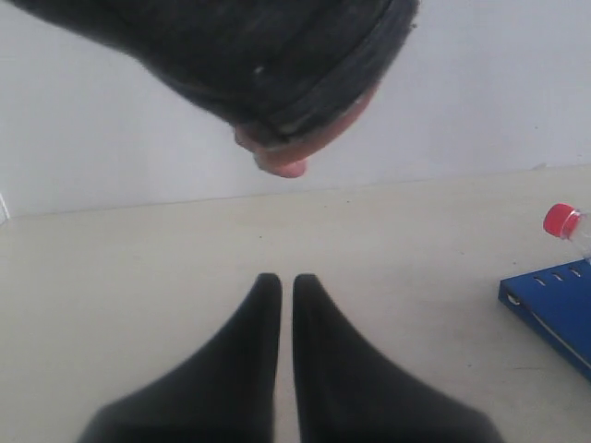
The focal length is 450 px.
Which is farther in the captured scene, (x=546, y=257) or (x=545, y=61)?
(x=545, y=61)

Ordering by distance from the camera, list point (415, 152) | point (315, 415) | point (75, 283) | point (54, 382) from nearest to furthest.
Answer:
point (315, 415)
point (54, 382)
point (75, 283)
point (415, 152)

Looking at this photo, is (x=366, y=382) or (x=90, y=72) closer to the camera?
(x=366, y=382)

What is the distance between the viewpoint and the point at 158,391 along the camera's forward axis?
0.206 ft

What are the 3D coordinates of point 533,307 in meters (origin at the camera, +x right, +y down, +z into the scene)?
(0.205, 0.091, 0.392)

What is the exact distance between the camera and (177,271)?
52.4cm

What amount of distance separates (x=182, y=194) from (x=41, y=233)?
0.651 ft

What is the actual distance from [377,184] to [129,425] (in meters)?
0.670

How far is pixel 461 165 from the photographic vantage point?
701mm

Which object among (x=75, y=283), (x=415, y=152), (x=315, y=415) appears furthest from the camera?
(x=415, y=152)

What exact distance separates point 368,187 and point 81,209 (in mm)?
431

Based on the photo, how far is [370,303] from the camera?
1.460ft

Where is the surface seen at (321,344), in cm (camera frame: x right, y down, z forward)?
(0.5, 2.5, 7.9)

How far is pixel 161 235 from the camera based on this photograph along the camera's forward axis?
60.6cm

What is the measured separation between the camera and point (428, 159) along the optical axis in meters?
0.691

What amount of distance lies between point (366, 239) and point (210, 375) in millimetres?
499

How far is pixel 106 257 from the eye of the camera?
56.5cm

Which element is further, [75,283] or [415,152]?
[415,152]

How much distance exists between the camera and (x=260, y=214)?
64.1 cm

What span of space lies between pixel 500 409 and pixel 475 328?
0.279 feet

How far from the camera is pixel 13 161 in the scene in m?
0.637

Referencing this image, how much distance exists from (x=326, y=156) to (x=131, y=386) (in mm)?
412

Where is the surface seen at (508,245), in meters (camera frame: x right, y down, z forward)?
(0.243, 0.050, 0.519)
